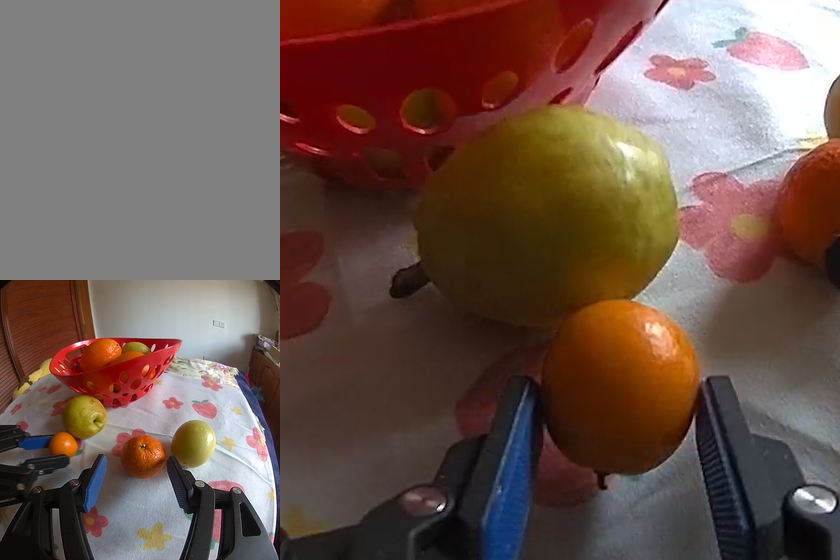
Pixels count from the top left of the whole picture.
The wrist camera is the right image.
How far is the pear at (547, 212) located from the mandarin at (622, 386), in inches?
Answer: About 1.6 inches
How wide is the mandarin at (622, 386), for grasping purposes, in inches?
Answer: About 1.3 inches
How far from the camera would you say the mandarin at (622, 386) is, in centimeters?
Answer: About 11.0 centimeters
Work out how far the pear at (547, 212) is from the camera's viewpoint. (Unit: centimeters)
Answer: About 12.5 centimeters
